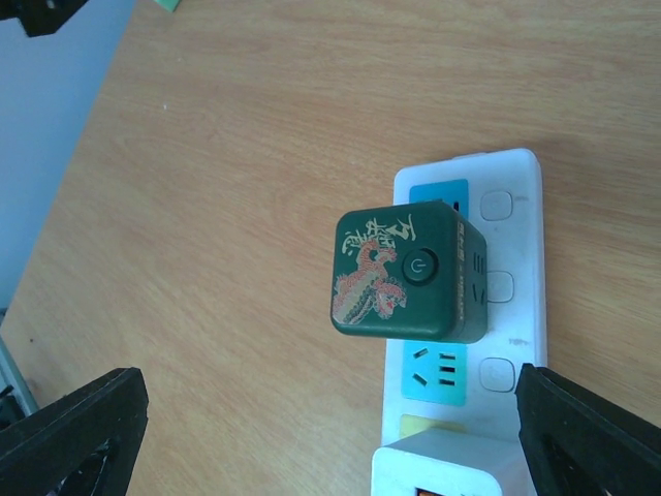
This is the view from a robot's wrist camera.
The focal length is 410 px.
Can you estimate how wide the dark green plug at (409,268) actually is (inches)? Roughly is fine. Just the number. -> 3
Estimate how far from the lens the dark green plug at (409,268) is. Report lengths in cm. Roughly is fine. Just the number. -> 16
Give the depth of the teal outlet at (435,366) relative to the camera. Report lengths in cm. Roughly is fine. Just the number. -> 21
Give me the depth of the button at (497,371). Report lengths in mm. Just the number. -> 190
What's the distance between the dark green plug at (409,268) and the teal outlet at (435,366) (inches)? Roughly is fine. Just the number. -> 3
